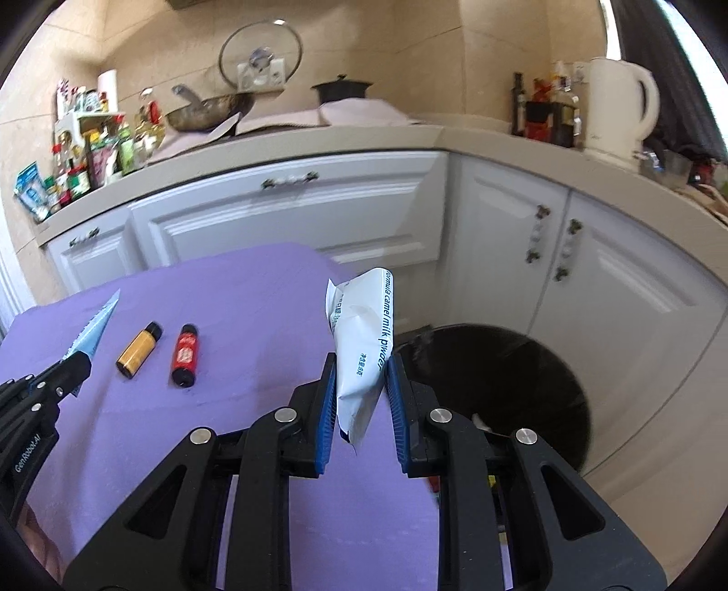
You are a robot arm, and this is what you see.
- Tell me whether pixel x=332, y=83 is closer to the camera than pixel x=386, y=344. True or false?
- False
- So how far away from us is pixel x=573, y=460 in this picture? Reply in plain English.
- Depth: 195 millimetres.
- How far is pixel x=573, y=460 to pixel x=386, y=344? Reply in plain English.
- My estimate is 271 millimetres.
